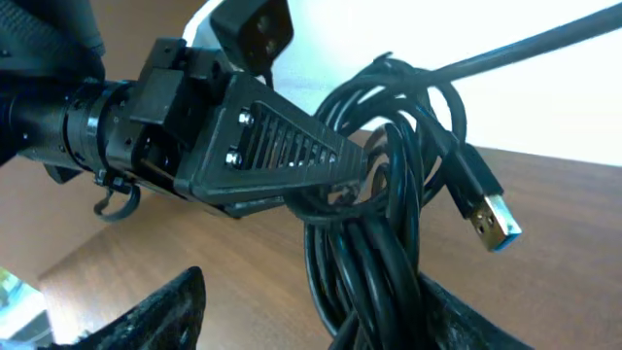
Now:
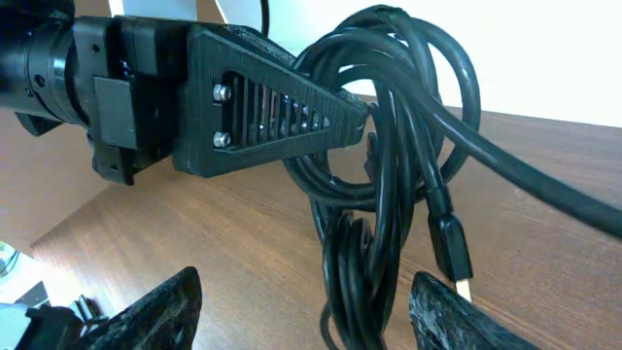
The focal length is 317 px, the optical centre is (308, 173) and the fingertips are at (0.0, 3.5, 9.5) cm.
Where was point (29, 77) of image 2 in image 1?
[63, 133]
